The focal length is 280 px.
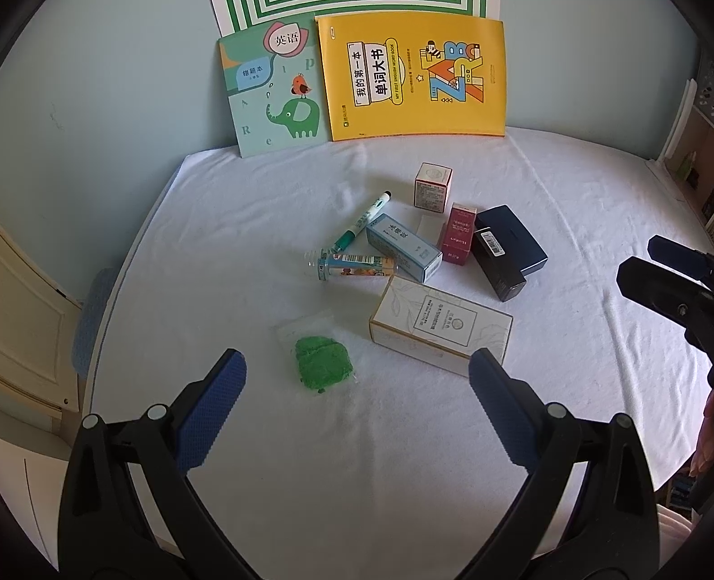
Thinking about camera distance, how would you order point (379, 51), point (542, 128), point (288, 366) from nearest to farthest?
point (288, 366) → point (379, 51) → point (542, 128)

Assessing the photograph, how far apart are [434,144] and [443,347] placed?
0.352 meters

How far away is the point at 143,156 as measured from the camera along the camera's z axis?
477 millimetres

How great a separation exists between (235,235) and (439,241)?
0.848 ft

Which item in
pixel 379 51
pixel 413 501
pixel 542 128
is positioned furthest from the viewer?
pixel 542 128

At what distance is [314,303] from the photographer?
267 mm

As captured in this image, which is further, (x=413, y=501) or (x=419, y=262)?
(x=419, y=262)

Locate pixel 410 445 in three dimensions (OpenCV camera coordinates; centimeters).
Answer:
(4.2, 12.1, 18.9)

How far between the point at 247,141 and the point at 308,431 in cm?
47.1

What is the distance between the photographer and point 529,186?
1.082 ft

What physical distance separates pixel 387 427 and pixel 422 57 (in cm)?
50.1

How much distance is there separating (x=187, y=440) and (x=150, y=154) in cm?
72.5

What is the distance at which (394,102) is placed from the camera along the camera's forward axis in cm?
37.6

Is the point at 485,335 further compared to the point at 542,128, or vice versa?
the point at 542,128

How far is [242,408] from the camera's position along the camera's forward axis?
0.224 m

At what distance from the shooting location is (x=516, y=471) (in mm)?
161

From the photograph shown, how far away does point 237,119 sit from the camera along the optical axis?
0.392 m

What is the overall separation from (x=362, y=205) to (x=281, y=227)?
0.338 ft

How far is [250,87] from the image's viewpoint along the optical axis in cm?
34.5

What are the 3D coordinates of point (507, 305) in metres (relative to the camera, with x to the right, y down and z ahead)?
(0.148, 0.015, 0.244)

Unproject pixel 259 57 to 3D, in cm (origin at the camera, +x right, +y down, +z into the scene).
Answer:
(-15.7, -37.2, 30.4)

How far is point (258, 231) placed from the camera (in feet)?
1.100

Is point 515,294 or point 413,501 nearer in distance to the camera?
point 413,501
